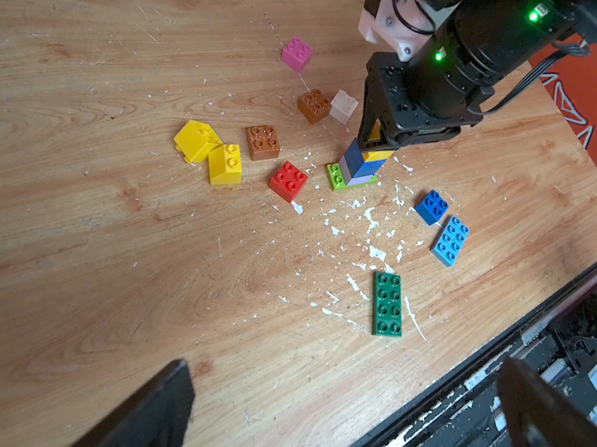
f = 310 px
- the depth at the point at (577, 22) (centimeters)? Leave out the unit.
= 14.7
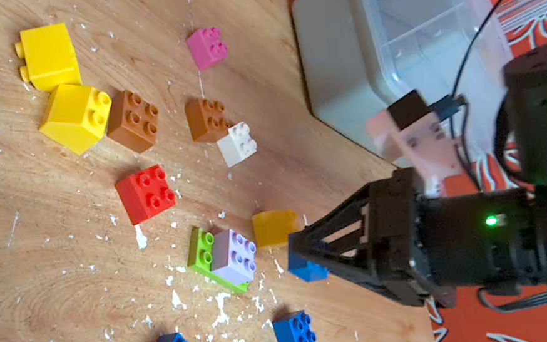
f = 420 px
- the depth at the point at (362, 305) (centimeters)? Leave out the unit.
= 56.0
